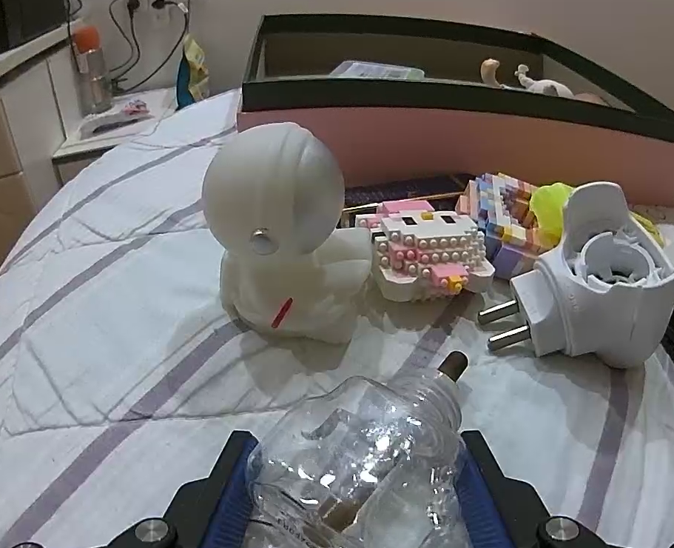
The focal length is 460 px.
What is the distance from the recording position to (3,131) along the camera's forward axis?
74.1cm

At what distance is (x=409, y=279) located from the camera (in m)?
0.151

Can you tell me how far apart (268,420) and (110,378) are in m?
0.056

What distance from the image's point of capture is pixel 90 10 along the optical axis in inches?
41.20

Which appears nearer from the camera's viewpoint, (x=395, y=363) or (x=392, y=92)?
(x=395, y=363)

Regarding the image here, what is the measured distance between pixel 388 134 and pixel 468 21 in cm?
130.1

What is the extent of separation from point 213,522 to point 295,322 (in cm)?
7.3

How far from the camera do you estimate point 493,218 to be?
0.171 metres

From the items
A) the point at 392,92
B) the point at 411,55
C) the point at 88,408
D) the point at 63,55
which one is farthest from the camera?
the point at 63,55

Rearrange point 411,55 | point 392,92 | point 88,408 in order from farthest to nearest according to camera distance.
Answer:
point 411,55 → point 392,92 → point 88,408

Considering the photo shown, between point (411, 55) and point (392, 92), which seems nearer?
point (392, 92)

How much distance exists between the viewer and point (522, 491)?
8.0 cm

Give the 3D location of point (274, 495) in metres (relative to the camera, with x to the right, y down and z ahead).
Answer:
(-0.015, 0.051, 0.095)

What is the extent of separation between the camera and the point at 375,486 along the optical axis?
0.093 metres

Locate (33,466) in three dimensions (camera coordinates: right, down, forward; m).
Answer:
(-0.092, 0.055, 0.105)

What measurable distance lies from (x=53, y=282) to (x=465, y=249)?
0.550 ft

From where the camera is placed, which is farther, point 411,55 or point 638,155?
point 411,55

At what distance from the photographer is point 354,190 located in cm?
21.0

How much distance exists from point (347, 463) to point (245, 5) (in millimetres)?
1351

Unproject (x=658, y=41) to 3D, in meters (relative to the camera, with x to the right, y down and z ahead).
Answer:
(1.185, -0.924, 1.233)

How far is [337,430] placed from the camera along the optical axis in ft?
0.344

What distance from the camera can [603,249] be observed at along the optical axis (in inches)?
5.59

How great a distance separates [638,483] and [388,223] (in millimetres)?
121
